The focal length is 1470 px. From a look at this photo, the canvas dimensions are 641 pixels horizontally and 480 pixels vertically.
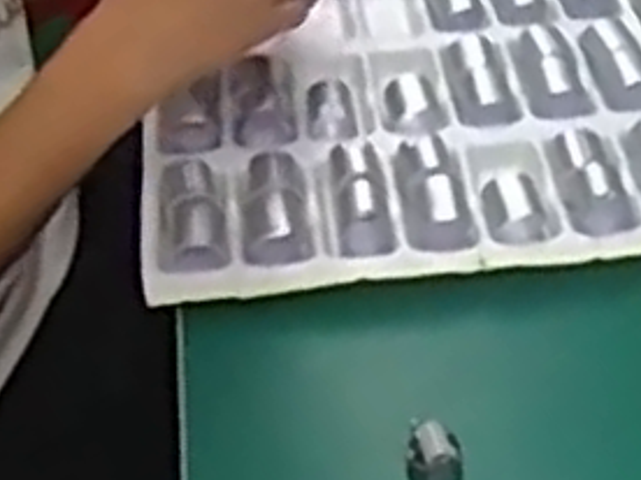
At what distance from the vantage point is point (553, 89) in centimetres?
85.7

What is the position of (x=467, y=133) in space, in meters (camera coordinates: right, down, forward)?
(0.085, -0.061, 0.838)

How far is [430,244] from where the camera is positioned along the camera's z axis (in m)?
0.77

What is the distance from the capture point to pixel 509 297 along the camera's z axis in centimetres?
74.5

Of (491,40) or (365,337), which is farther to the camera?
(491,40)

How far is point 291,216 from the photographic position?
2.540 ft

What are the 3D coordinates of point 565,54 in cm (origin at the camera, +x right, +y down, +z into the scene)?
(14.8, -11.2, 88.6)

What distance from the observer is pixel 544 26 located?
2.974 ft

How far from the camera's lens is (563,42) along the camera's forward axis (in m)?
0.90

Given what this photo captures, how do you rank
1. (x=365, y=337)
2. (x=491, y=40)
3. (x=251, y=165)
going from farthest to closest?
1. (x=491, y=40)
2. (x=251, y=165)
3. (x=365, y=337)

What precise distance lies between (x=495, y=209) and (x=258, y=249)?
128 millimetres

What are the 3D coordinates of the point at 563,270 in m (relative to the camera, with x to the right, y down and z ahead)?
(0.126, 0.015, 0.754)

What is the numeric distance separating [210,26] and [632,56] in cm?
27.0

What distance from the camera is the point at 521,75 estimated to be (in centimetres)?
87.2

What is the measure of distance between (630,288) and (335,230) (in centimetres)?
15.6

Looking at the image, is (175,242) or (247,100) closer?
(175,242)

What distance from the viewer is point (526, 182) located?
2.613ft

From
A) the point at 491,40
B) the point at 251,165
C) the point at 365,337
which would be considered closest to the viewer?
the point at 365,337

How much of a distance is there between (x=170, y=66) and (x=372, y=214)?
12.8cm

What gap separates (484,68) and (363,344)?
0.746 ft

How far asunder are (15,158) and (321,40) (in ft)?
0.84

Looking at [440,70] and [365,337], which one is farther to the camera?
[440,70]

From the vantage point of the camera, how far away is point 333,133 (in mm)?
838
